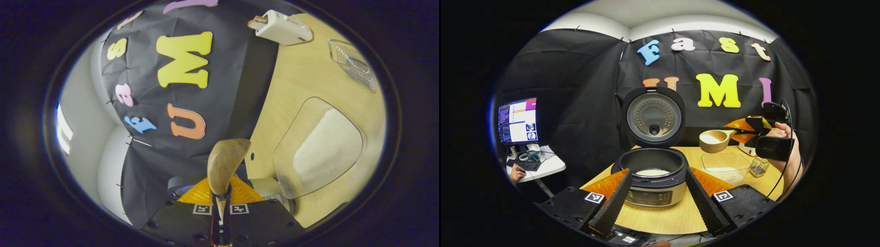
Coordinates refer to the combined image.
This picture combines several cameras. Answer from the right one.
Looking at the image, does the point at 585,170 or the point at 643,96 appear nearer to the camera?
the point at 643,96

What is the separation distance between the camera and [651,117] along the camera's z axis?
0.371 metres

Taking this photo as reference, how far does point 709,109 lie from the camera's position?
27.82 inches

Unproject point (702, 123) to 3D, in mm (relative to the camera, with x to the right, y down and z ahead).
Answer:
(302, -8, 735)

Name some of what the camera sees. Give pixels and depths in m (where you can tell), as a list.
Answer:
- loaded wooden spoon (715, 140)
- rice cooker (653, 178): 0.210 m

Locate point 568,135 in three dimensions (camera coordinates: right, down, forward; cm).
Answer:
(-71.5, 9.5, 62.1)

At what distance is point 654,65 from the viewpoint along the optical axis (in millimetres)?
811

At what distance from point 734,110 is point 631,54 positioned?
1.101 metres

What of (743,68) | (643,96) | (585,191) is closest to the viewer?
(585,191)

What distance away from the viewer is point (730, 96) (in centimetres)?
63.0

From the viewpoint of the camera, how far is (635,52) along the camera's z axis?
861mm

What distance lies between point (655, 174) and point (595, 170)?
755mm

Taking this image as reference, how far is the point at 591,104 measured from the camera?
0.748 metres

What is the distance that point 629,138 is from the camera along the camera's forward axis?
1.296ft

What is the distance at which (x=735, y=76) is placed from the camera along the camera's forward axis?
0.582 m

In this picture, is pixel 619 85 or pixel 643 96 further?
pixel 619 85

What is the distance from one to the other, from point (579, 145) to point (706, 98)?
1.067 metres

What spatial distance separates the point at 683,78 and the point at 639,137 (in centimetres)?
62.7
